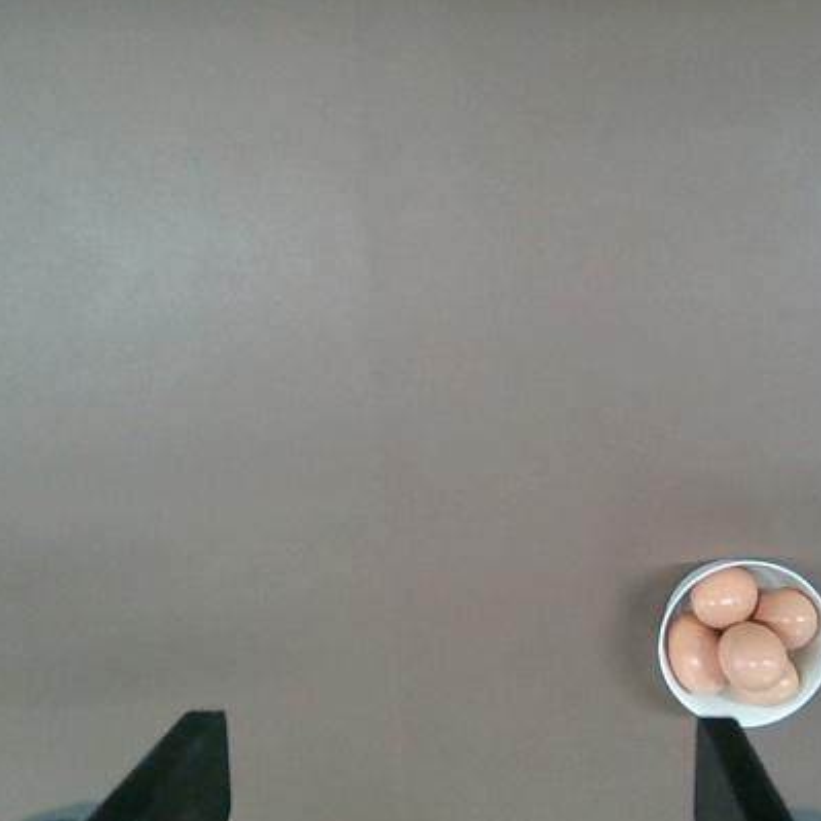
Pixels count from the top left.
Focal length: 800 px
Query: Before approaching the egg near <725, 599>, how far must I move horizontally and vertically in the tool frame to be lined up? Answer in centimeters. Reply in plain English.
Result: The in-plane displacement from the gripper axis to the egg near <725, 599> amounts to 15.0 cm right and 8.6 cm down.
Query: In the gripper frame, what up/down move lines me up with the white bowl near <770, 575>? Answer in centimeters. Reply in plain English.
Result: The gripper's vertical error to the white bowl near <770, 575>, expressed in its own frame, is 7.7 cm down.
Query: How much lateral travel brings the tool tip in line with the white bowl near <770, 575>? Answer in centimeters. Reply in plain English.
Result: Relative to the jaws, the side-to-side position of the white bowl near <770, 575> is 18.8 cm right.
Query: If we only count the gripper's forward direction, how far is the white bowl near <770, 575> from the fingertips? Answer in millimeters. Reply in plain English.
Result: Along the gripper's pointing direction, the white bowl near <770, 575> lies ahead of the fingertips by 382 mm.
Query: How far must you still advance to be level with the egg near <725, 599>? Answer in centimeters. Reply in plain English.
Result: Projected onto the approach axis, the distance from the fingertips to the egg near <725, 599> comes to 35.7 cm.
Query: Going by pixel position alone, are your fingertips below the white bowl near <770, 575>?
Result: Yes.
